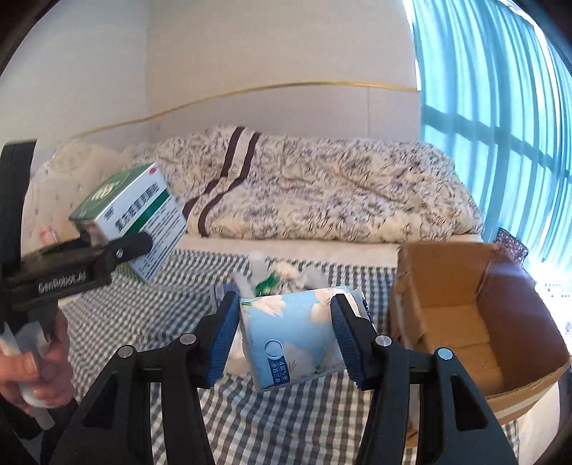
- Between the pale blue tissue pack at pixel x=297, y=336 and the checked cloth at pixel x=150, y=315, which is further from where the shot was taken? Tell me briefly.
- The checked cloth.
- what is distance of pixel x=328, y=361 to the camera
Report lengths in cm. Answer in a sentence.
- It's about 10.6 cm away.
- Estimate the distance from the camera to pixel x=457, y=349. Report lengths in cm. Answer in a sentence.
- It's about 25.8 cm away.
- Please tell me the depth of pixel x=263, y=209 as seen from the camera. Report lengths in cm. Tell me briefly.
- About 71.2 cm from the camera.
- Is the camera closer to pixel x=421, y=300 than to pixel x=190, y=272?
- yes
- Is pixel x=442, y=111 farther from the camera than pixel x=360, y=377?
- yes
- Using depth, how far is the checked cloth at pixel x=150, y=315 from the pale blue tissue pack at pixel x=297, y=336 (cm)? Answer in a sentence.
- My estimate is 45.1 cm.
